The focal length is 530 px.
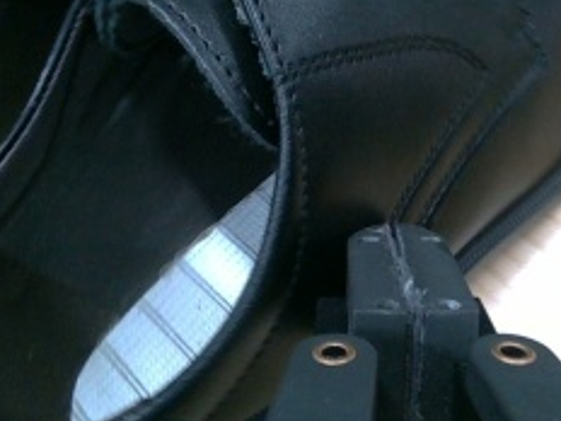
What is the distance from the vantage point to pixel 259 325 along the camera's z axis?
0.093m

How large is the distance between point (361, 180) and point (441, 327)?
33 millimetres

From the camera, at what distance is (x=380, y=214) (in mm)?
104

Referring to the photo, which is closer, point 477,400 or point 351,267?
point 477,400

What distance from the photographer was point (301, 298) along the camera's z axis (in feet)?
0.316

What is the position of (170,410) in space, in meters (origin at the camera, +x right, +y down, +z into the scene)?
(-0.018, 0.034, 0.090)

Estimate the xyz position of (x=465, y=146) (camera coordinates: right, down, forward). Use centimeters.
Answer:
(4.3, -1.5, 11.7)

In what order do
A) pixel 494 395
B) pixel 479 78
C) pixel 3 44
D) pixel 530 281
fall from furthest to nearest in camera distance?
pixel 3 44 > pixel 530 281 > pixel 479 78 > pixel 494 395

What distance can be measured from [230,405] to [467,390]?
45 mm

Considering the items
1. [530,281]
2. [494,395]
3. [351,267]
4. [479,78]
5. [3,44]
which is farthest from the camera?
[3,44]

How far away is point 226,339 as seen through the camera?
90mm

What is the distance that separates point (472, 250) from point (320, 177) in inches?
2.78

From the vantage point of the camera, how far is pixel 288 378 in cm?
6.6

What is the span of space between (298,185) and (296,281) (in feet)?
0.058

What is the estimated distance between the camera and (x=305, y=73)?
0.089 metres

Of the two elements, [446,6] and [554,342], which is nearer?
[446,6]

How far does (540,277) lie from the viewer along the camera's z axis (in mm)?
142

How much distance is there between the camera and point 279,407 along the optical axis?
0.200 ft

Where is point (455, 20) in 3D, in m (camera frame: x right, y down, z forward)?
(0.037, -0.040, 0.108)

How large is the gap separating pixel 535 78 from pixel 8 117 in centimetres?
16.1

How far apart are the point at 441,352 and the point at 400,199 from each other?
0.039m

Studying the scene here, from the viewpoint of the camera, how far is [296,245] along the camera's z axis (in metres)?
0.093
